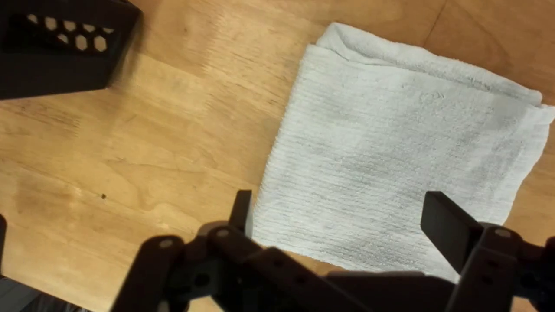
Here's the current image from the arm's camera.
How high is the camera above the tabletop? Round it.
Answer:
28 cm
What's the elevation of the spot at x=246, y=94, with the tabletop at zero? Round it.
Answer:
0 cm
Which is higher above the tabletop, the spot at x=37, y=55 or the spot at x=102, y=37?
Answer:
the spot at x=37, y=55
